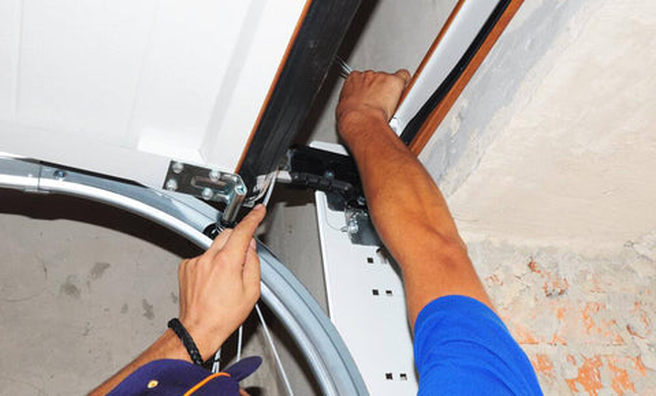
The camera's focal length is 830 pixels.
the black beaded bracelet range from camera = 981 mm
